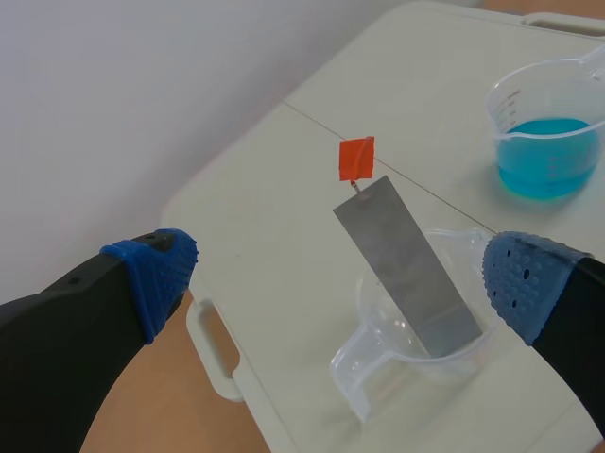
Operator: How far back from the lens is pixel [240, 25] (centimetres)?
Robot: 63.1 centimetres
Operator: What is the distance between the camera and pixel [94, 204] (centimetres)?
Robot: 65.3 centimetres
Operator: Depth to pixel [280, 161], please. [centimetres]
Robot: 51.1 centimetres
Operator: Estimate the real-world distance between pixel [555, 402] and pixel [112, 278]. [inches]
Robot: 11.4 inches
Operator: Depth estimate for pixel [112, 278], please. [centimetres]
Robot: 8.0 centimetres
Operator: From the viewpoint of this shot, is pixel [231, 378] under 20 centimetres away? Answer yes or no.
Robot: no
